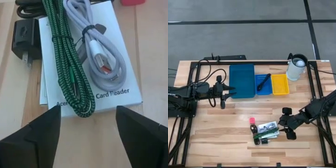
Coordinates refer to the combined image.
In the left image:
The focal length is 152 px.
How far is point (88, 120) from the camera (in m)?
0.165
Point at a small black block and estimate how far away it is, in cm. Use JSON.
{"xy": [25, 34], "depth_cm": 17.3}
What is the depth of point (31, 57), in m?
0.188
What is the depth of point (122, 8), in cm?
20.2
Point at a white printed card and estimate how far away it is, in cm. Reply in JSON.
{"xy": [130, 87], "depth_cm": 13.8}
